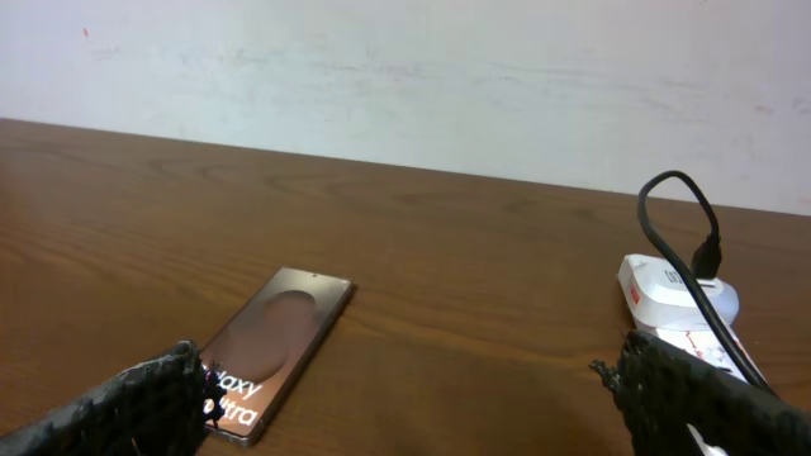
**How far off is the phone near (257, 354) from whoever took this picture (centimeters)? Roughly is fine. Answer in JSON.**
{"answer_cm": 30}

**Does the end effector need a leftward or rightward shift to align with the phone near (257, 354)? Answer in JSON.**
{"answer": "left"}

